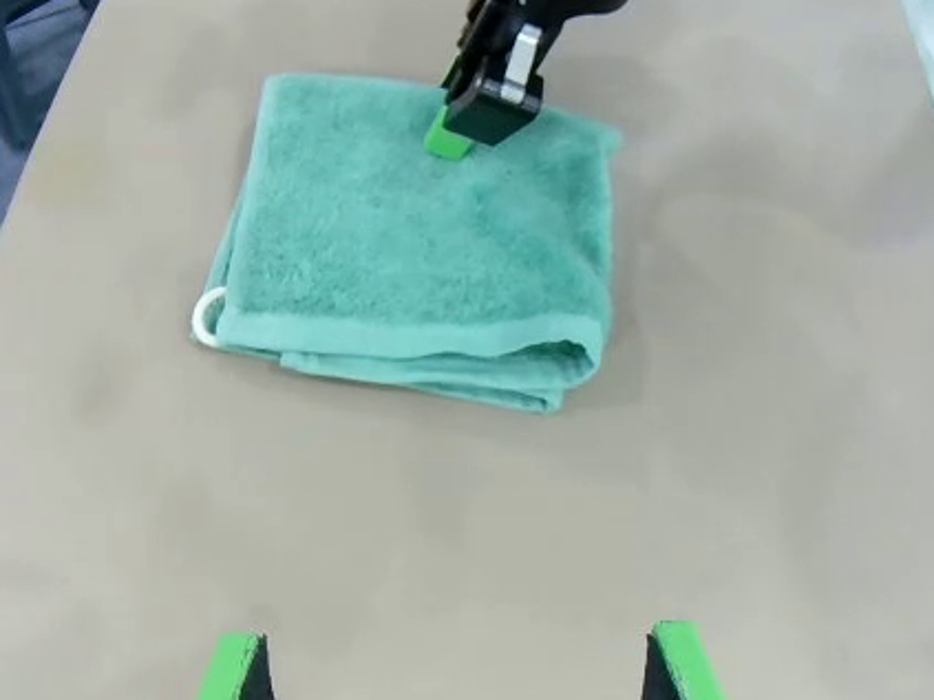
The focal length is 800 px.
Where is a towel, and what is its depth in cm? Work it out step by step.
Location: (396, 261)
Opposite edges: (237, 204), (610, 277)
Size in the image = √((610 − 237)² + (277 − 204)²) = 380 px
True size ≈ 19.2 cm
Distance from the camera = focal length × true size / size in the image = 800 × 19.2 / 380 = 40.4 cm
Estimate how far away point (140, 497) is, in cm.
35.9
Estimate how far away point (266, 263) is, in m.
0.383
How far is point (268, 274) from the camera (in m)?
0.381
